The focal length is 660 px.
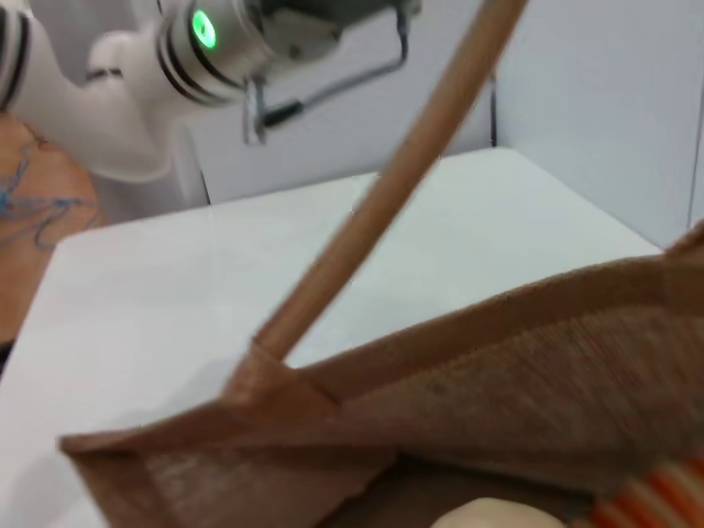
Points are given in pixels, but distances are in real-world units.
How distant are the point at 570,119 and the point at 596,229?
13.6cm

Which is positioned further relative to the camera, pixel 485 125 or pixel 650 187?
pixel 485 125

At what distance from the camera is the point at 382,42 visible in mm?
839

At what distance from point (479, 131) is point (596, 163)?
0.263 meters

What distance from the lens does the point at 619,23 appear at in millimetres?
607

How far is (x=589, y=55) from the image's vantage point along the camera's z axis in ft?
2.190

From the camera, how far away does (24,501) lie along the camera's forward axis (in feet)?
1.325

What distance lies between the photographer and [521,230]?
69.3 centimetres

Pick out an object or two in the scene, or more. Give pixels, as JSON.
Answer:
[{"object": "handle", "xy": [385, 187]}, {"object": "pastry", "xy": [495, 513]}]

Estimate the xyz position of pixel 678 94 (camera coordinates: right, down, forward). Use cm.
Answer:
(26.1, -14.1, 55.2)

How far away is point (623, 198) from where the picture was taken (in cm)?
66.6

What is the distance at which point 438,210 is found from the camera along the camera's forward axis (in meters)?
0.765

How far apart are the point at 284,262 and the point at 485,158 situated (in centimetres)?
35.2

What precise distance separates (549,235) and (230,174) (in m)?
0.438

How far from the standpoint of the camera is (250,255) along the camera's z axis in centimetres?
70.5

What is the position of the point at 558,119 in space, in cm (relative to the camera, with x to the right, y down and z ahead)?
(22.5, -16.6, 75.9)

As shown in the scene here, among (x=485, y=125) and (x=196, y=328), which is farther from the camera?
(x=485, y=125)
